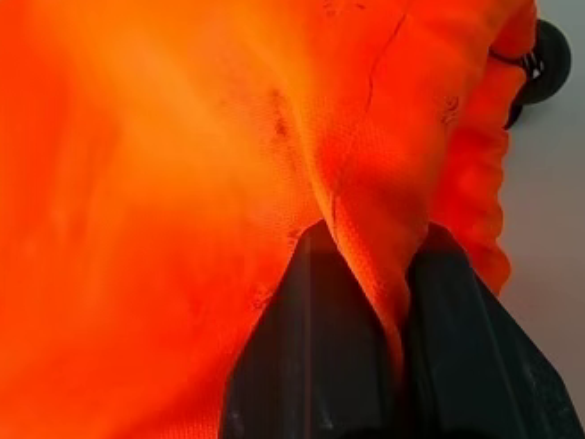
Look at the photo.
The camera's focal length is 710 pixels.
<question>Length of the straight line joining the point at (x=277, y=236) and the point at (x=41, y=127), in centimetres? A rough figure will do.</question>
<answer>about 7 cm</answer>
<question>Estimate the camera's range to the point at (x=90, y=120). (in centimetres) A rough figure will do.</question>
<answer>about 15 cm</answer>
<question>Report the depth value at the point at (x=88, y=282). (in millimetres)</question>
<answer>about 132 mm</answer>
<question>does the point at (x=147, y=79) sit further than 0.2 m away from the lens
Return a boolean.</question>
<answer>false</answer>
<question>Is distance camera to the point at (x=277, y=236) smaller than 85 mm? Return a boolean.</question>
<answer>false</answer>
